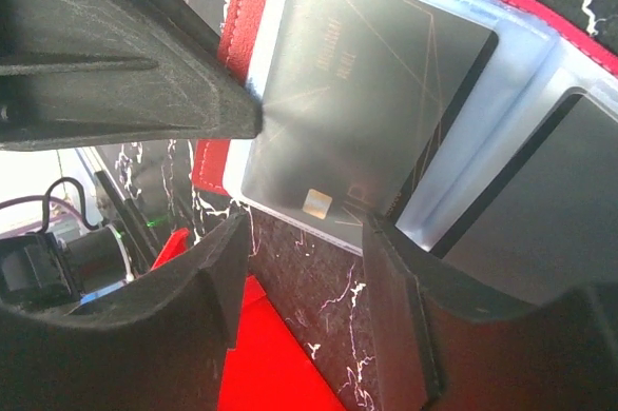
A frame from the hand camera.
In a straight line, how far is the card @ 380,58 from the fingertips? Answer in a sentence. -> The gap from the gripper tips to the card @ 380,58 is around 2.3 in.
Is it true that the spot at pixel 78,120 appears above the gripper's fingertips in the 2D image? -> Yes.
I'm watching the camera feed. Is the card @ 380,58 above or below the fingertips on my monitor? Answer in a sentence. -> In the picture, the card @ 380,58 is above the fingertips.
